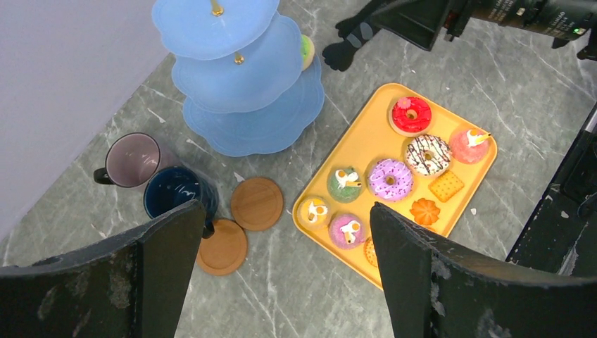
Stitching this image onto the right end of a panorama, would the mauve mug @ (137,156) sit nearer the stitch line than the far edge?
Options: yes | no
yes

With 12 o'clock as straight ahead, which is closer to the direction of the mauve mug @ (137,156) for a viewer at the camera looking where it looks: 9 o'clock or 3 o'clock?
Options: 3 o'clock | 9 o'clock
9 o'clock

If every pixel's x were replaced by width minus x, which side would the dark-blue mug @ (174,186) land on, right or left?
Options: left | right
right

